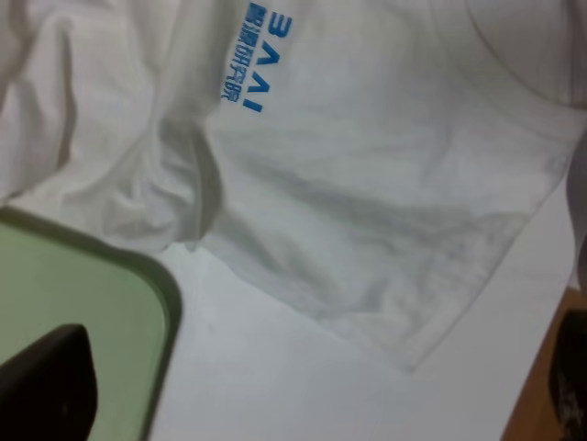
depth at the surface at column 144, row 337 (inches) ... 13.9
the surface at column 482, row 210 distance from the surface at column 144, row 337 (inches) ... 8.5
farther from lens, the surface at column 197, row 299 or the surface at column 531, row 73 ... surface at column 197, row 299
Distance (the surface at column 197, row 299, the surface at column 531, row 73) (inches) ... 9.0
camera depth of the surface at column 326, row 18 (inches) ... 12.1
